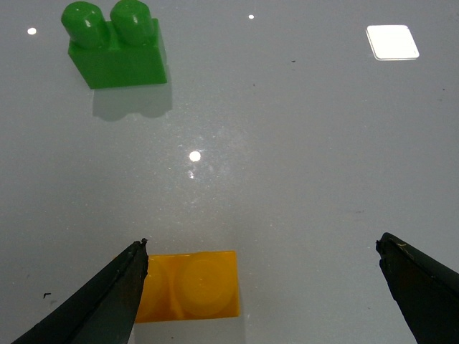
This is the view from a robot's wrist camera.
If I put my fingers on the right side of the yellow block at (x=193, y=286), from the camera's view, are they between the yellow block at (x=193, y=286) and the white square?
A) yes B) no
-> A
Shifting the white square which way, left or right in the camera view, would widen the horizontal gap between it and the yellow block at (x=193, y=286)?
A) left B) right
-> B
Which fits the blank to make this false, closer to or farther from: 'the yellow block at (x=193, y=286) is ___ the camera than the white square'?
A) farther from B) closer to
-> A
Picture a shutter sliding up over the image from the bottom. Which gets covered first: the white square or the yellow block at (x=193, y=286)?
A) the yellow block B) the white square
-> A
